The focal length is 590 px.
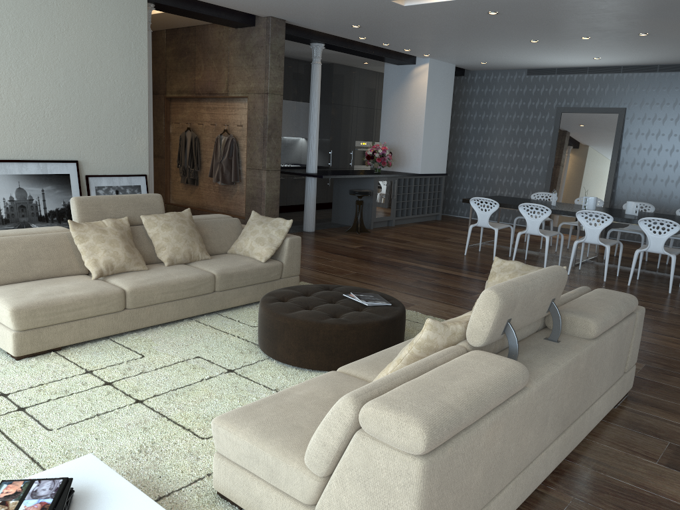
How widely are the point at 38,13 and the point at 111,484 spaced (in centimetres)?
492

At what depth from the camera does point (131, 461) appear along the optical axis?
267cm

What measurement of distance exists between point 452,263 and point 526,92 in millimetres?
5375

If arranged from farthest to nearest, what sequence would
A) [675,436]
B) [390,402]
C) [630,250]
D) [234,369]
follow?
[630,250], [234,369], [675,436], [390,402]

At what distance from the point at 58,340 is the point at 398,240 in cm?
597

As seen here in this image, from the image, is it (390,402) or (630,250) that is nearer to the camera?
(390,402)

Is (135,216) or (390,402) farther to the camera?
(135,216)

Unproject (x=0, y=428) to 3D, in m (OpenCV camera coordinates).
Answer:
(-1.66, 0.85, 2.89)

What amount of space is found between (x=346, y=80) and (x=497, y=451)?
36.4 ft

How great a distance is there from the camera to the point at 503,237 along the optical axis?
1004 cm

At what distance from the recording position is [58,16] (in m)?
5.63

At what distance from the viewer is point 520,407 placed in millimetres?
2244

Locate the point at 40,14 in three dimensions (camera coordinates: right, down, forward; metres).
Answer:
(-2.80, -2.25, 5.50)

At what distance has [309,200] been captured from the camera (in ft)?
30.8

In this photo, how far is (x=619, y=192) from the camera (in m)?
10.4

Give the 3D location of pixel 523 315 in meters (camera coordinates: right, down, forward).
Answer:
(0.81, 0.27, 2.61)

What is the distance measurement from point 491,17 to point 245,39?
322 centimetres

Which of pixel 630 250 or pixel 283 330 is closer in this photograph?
pixel 283 330

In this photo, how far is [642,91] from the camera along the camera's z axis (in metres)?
10.0

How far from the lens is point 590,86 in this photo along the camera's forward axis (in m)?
10.5

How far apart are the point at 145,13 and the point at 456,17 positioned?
11.7ft

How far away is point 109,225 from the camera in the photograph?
182 inches

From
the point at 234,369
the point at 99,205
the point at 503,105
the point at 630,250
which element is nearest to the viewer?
the point at 234,369
